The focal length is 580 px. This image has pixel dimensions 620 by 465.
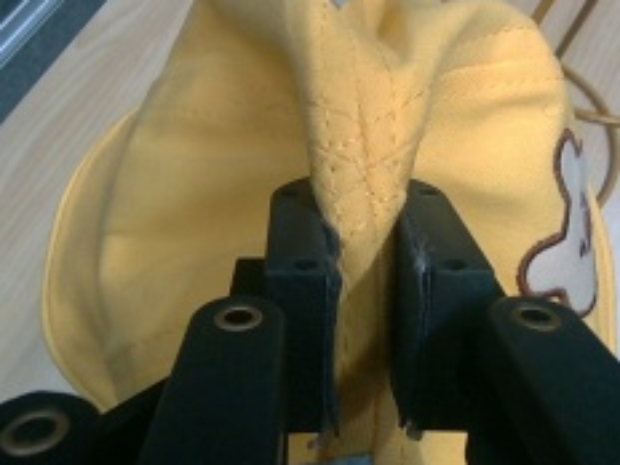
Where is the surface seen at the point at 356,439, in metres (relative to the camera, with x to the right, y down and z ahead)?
(0.008, 0.034, 0.097)

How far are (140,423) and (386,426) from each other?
0.05 m

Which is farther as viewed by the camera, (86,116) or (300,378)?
(86,116)

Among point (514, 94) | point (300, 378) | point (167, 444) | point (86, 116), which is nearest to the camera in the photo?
point (167, 444)

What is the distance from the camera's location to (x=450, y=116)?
0.429 ft

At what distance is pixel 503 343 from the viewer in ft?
0.23

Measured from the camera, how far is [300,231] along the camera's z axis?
0.300ft

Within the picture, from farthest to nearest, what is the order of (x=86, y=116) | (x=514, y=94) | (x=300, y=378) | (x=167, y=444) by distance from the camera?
1. (x=86, y=116)
2. (x=514, y=94)
3. (x=300, y=378)
4. (x=167, y=444)

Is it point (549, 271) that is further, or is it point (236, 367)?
point (549, 271)

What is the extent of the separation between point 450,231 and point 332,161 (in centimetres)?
2.2

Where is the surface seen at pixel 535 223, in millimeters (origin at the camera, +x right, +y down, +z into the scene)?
(51, -2, 132)

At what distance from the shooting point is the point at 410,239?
3.53 inches

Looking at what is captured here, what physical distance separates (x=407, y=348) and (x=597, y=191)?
38.5 centimetres

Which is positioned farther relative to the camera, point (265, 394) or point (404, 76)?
point (404, 76)

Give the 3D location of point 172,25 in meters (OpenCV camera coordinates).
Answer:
(-0.116, -0.175, 0.481)

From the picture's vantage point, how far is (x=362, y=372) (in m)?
0.10

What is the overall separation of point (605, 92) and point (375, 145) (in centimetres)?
41.7

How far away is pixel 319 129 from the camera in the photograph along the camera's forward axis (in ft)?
0.32

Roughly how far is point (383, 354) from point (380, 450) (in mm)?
16

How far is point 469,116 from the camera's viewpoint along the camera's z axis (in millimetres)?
131

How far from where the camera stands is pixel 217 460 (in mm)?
53

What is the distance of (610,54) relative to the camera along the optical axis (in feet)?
1.49
